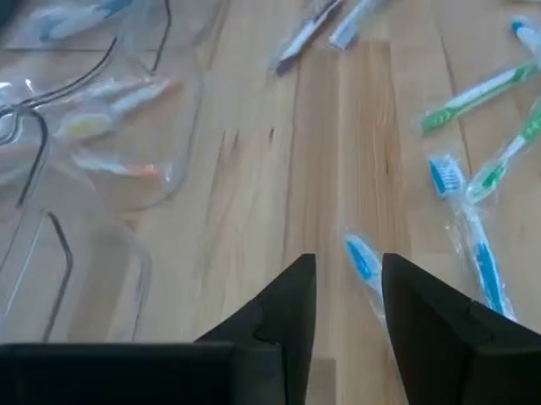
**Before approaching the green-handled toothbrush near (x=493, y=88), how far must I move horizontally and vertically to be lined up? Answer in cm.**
11.4cm right, 4.6cm up

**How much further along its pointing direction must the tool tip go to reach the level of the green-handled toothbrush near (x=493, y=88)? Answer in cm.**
18.2cm

